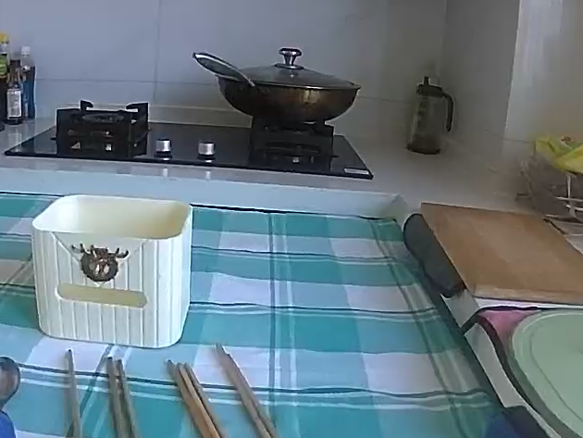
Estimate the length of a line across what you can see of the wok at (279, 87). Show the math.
Physical size: about 30.9 cm
Edge pixels: (221, 90), (357, 84)
Apparent size = sqrt((357 - 221)^2 + (90 - 84)^2) = 136 px
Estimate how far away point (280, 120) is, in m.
1.229
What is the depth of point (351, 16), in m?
1.527
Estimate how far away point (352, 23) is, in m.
1.535
